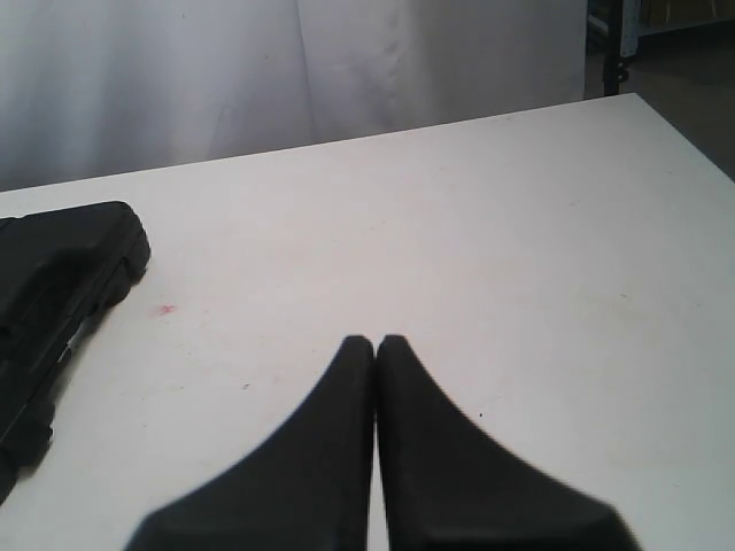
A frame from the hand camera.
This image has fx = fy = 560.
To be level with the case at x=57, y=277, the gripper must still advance 32 centimetres.
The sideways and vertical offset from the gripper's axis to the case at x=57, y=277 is 24 centimetres to the left and 10 centimetres down.
